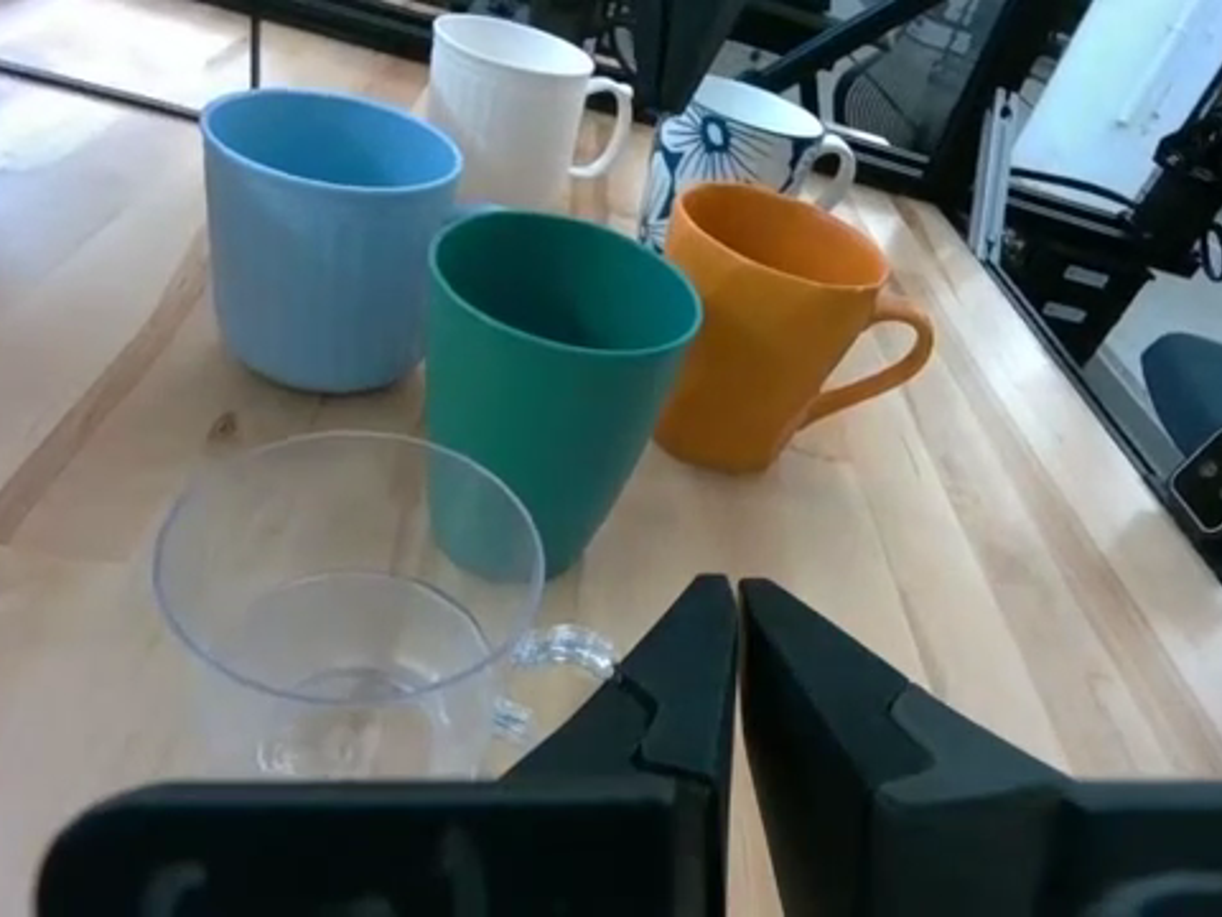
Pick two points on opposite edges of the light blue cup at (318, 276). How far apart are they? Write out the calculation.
Actual span ~ 11.9 cm
Edge pixels: (307, 391), (337, 92)
Span in pixels = sqrt((337 - 307)**2 + (391 - 92)**2) = 301 px
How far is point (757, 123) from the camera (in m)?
0.462
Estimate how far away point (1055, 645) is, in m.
0.321
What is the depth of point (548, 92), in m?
0.451
